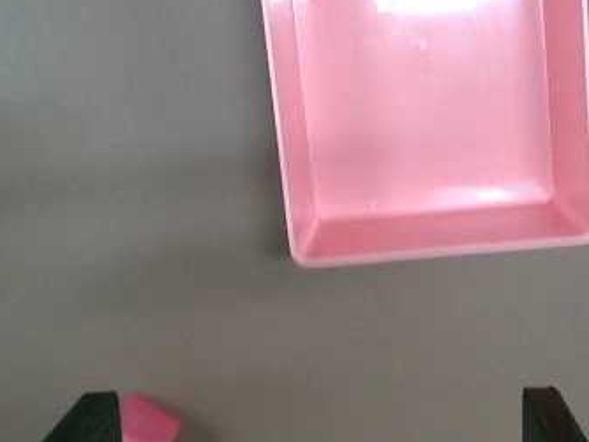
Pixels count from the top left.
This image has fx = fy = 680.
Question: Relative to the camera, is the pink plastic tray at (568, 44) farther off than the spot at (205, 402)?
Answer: no

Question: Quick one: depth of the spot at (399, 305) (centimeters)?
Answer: 65.2 cm

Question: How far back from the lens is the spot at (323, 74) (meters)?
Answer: 0.604 m

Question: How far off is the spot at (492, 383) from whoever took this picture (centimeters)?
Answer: 66.0 cm

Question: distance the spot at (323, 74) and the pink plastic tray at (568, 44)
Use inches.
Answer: 8.4 in

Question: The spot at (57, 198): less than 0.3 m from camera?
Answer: no

